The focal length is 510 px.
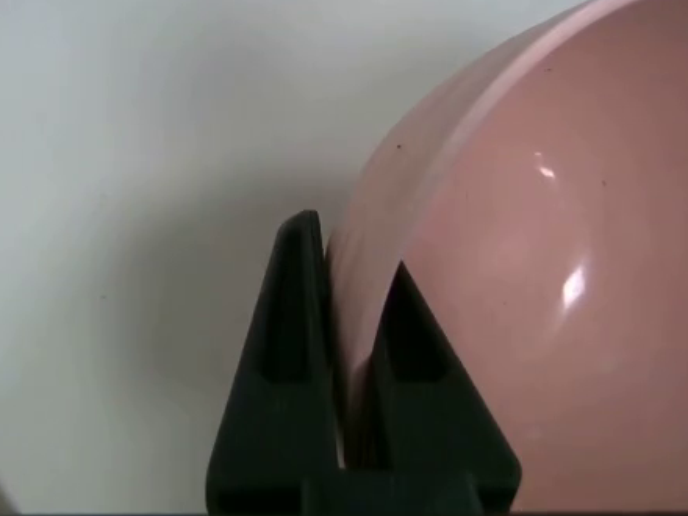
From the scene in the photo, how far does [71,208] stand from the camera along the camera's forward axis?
17.4 cm

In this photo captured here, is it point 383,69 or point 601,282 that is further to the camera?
point 383,69

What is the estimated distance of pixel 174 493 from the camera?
6.71 inches

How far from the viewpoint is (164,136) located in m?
0.19

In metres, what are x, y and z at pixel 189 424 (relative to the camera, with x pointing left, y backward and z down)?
(0.054, -0.176, 0.058)

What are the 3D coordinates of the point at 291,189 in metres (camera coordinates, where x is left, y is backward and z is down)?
(0.021, -0.201, -0.027)

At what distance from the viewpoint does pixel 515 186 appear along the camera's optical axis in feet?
0.54

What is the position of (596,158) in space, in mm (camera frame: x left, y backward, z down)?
(-75, -163, -30)

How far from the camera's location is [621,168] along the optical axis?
0.16m

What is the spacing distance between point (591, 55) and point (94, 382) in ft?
0.58

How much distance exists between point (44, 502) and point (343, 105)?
18.2cm

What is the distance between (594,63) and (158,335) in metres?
0.16

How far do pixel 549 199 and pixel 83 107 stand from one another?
165mm

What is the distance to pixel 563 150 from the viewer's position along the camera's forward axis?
0.16m

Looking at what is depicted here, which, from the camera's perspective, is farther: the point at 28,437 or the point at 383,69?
the point at 383,69

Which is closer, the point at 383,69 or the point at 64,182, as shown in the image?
the point at 64,182

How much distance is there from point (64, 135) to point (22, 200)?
1.10 inches

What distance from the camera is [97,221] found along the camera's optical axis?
0.579ft

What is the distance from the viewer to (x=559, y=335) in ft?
0.58

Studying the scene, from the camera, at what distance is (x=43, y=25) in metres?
0.18

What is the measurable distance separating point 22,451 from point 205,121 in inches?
5.20
